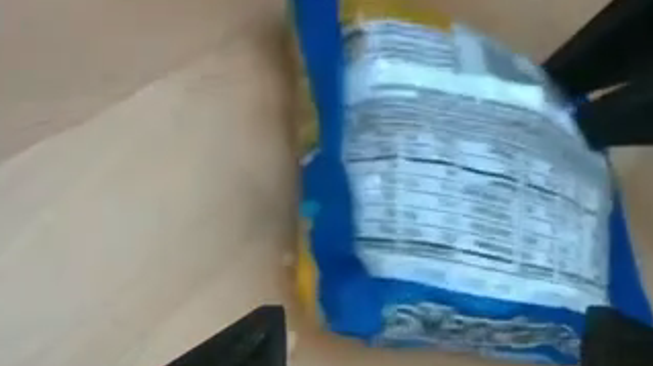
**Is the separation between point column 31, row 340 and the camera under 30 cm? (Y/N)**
Y

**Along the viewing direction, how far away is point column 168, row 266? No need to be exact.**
approx. 16 cm

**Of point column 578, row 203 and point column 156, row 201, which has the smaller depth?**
point column 156, row 201

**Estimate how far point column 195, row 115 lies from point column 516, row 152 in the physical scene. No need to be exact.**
approx. 9 cm

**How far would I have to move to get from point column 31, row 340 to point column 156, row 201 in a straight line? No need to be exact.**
approx. 4 cm

